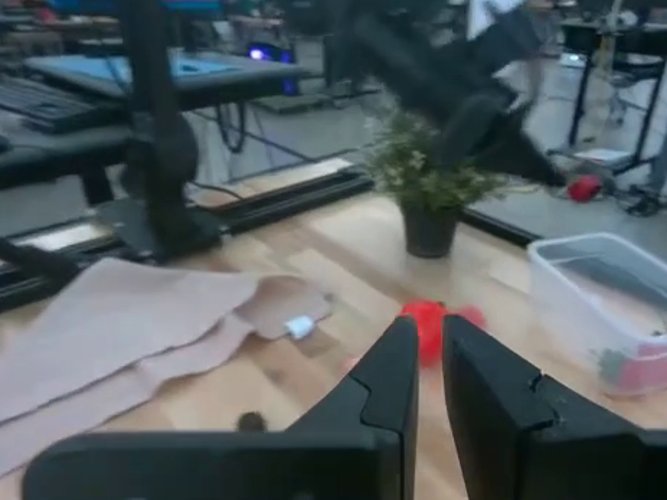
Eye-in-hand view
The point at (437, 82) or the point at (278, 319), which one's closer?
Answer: Looks like the point at (437, 82).
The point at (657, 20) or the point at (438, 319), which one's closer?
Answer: Looks like the point at (438, 319).
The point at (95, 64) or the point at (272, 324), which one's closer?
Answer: Looks like the point at (272, 324).
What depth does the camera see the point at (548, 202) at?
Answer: I'd say 115.3 inches.
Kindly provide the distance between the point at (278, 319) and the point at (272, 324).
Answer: Best guess: 0.5 inches.
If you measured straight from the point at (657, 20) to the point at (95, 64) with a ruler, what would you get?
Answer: Somewhere around 134.7 inches.
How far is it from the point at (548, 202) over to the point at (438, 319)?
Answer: The distance is about 111.9 inches.
